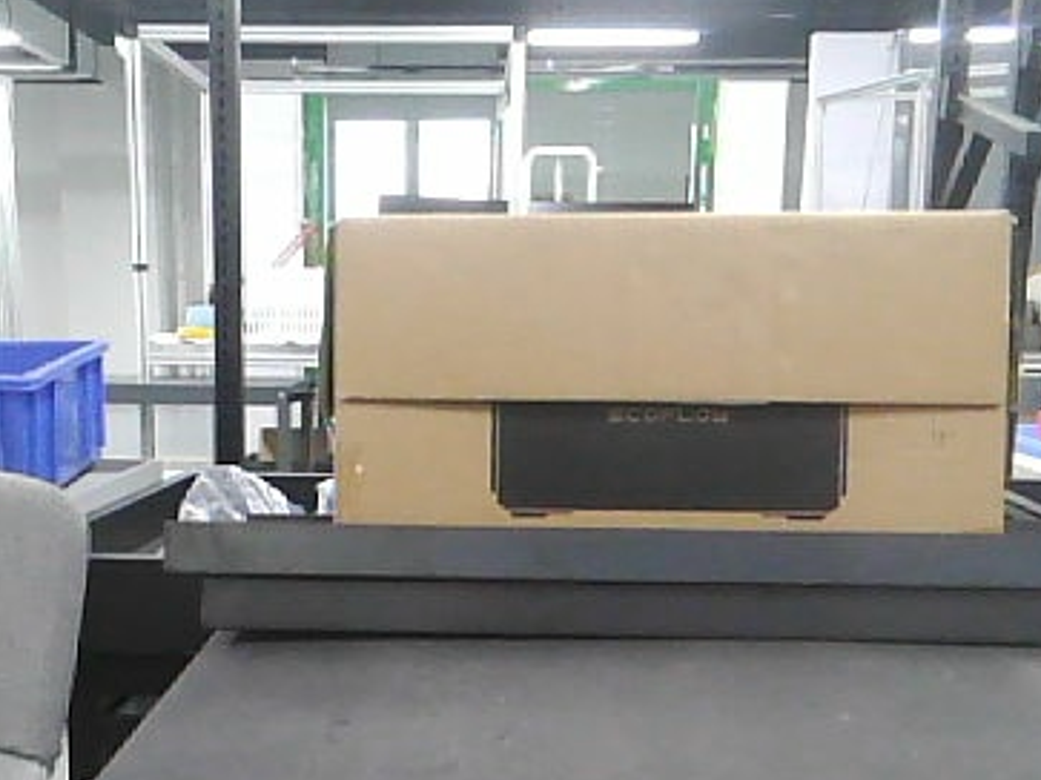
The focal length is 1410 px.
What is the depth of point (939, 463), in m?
0.953
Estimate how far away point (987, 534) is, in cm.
93.2
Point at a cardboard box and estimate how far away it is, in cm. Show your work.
Pixel: (540, 371)
Edges: (336, 372), (1008, 372)
Apparent size = 1008 - 336 = 672 px
Real size ≈ 45.0 cm
Depth = focal length · real size / apparent size = 1410 · 45.0 / 672 = 94.4 cm
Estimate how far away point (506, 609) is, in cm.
96.3
